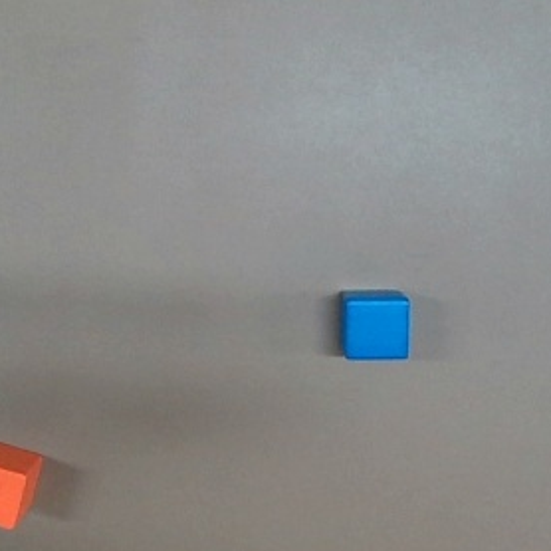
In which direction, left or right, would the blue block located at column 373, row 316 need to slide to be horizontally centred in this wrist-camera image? Left
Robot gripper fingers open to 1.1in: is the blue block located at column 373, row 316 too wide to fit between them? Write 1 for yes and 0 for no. 1
